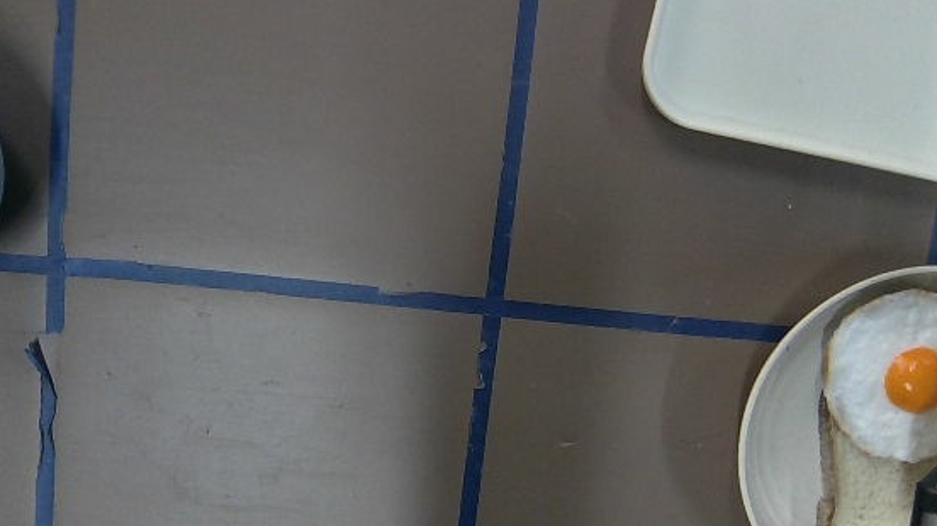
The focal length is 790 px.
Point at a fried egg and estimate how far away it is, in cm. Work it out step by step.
Pixel: (885, 379)
Opposite edges: (885, 296), (885, 457)
Apparent size = 457 - 296 = 161 px
True size ≈ 8.7 cm
Distance from the camera = focal length * true size / apparent size = 790 * 8.7 / 161 = 42.7 cm
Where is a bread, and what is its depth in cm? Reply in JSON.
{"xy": [866, 506], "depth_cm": 43.3}
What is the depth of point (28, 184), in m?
0.422
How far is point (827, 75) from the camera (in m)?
0.419
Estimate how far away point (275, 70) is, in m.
0.416
